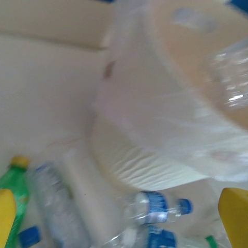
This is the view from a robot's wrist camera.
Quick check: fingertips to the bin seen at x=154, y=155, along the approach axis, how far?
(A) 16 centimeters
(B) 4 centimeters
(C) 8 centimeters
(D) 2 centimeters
A
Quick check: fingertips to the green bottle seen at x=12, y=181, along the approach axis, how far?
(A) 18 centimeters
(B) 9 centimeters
A
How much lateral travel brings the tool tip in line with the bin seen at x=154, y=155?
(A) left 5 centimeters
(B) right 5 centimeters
B
